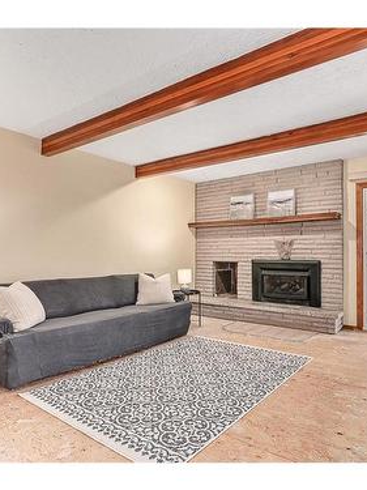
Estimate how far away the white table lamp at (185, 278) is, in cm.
543.8
